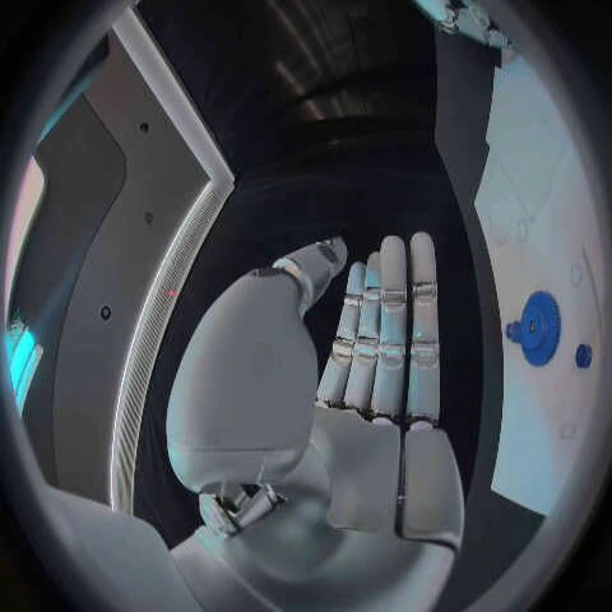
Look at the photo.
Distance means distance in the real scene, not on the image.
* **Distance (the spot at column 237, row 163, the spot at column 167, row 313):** 136.1 centimetres.
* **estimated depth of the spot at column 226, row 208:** 136.4 centimetres.
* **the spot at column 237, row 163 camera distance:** 149.5 centimetres.
